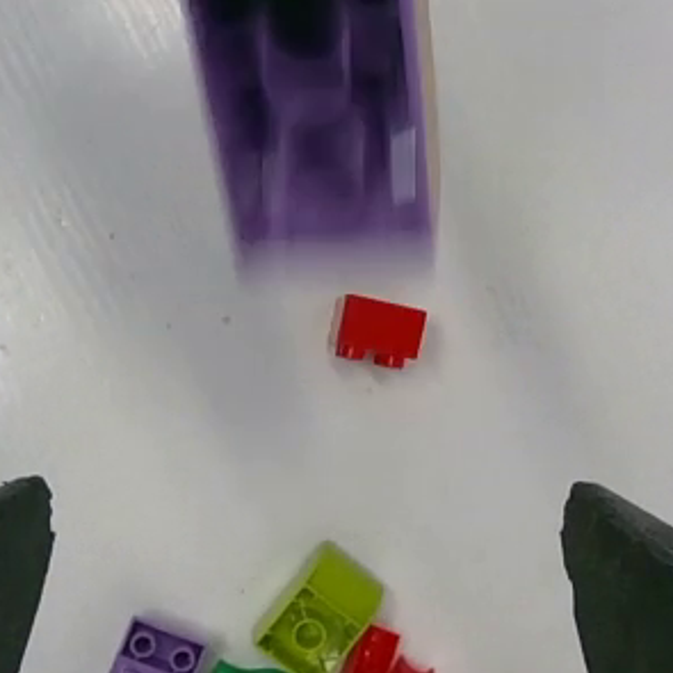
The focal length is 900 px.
Which would turn out longer in real life, the green lego at pixel column 320, row 617 or the red lego at pixel column 379, row 327? -> The green lego
In this photo, which way must the red lego at pixel column 379, row 327 travel vertically to reach the green lego at pixel column 320, row 617: up or down? -> Down
